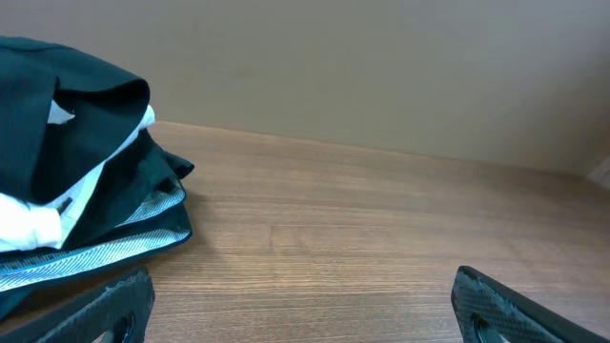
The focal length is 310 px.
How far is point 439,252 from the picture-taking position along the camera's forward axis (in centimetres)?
41.6

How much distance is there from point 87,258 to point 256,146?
36.0 cm

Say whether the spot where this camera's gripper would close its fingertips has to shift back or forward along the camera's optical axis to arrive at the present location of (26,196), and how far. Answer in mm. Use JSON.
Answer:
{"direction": "forward", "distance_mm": 91}

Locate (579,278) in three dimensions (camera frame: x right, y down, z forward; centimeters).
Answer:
(39.2, 15.1, 43.7)

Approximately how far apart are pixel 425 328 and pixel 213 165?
0.351 meters

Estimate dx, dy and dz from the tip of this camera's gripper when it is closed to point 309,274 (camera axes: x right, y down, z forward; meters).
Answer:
(0.005, 0.075, 0.234)

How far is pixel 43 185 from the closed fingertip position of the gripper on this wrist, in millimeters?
197

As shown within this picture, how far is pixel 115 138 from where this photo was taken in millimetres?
261

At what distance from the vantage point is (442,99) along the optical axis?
0.651 meters

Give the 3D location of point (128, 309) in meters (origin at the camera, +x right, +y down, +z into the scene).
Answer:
(-0.047, 0.037, 0.082)

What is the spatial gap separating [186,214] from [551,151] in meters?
0.907

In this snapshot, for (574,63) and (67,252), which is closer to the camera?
(67,252)

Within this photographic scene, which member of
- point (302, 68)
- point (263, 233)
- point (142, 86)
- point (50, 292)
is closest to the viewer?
point (50, 292)

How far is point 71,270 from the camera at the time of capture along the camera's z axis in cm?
21.6

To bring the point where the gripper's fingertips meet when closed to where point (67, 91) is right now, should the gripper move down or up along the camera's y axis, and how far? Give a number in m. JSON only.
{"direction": "up", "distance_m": 0.099}

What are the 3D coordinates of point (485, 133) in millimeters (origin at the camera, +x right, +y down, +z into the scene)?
(422, -91, 721)

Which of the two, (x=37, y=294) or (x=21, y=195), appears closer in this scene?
(x=21, y=195)

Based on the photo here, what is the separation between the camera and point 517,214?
567 millimetres

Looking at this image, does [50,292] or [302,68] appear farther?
[302,68]

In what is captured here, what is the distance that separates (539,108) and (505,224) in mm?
362

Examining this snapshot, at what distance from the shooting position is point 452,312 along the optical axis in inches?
12.96

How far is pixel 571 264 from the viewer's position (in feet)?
1.521

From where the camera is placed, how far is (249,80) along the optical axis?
1.825ft

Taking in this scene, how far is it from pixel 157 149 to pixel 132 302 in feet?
0.803

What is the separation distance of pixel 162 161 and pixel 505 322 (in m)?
0.276

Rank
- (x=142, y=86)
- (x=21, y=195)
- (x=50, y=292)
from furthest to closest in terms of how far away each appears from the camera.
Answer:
1. (x=142, y=86)
2. (x=50, y=292)
3. (x=21, y=195)

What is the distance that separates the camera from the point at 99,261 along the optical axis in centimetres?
23.2
